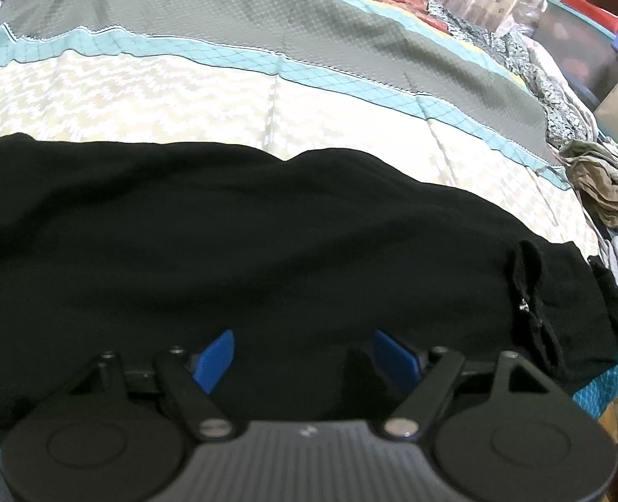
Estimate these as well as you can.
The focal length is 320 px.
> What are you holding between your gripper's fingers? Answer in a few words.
Nothing, the gripper is empty.
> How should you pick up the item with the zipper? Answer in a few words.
Gently pinch the fabric, avoiding the zipper.
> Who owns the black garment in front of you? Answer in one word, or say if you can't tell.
Unknown
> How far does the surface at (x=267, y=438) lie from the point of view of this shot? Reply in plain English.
The z-distance from the camera to the surface at (x=267, y=438) is 0.056 m.
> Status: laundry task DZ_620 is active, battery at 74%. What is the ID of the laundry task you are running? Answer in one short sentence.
The active laundry task is DZ_620.
